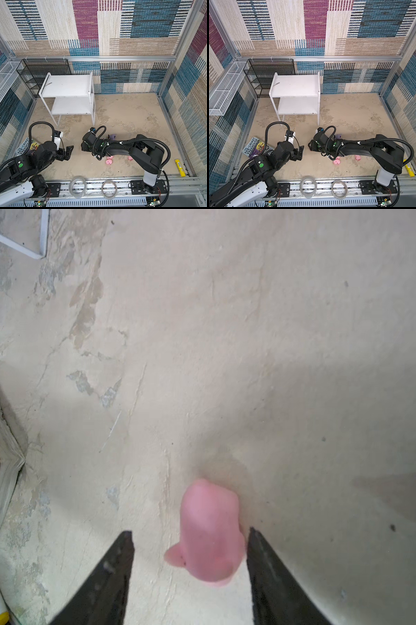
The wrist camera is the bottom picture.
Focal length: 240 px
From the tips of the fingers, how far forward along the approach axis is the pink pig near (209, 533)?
0.011 m
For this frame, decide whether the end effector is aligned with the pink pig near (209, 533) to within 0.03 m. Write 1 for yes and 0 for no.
1
